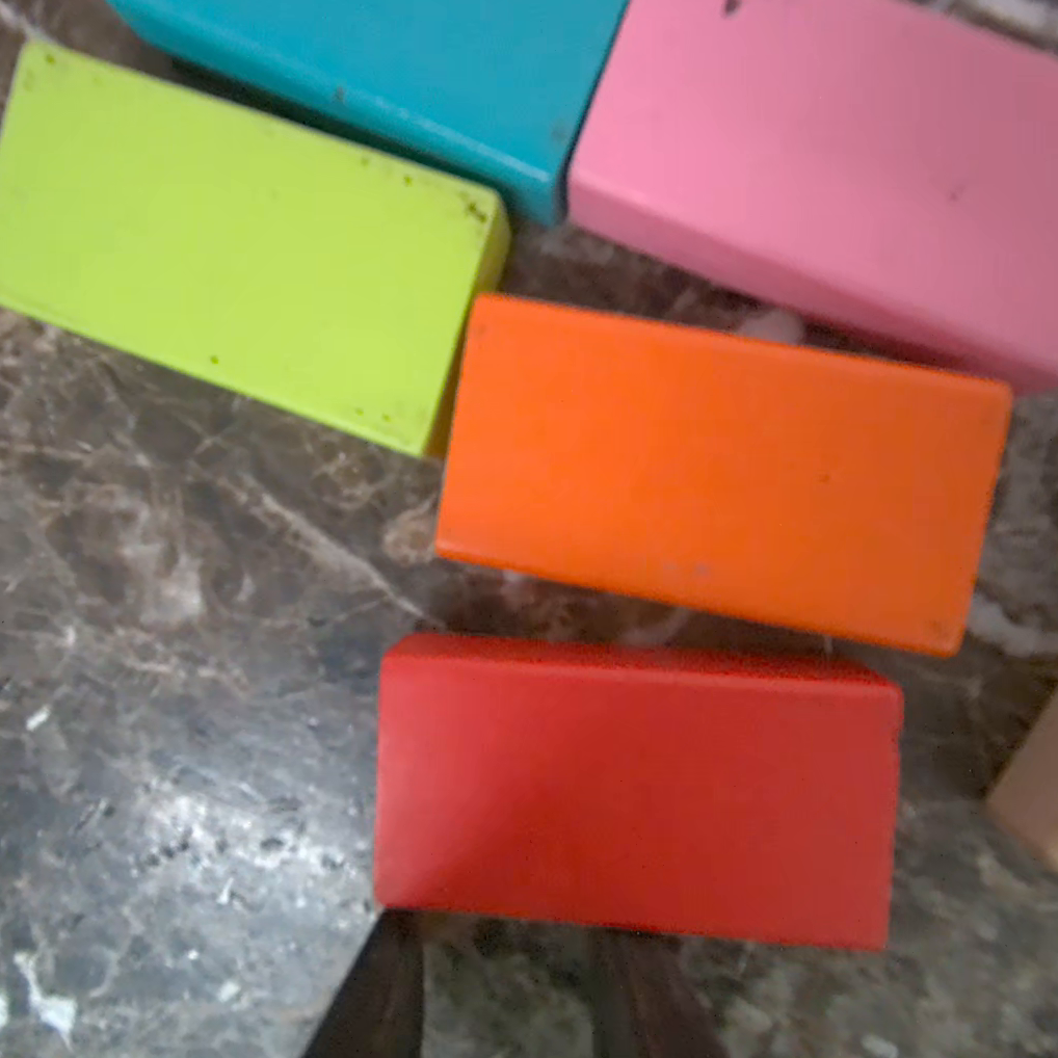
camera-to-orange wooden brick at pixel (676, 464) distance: 79 mm.
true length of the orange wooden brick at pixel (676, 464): 60 mm.
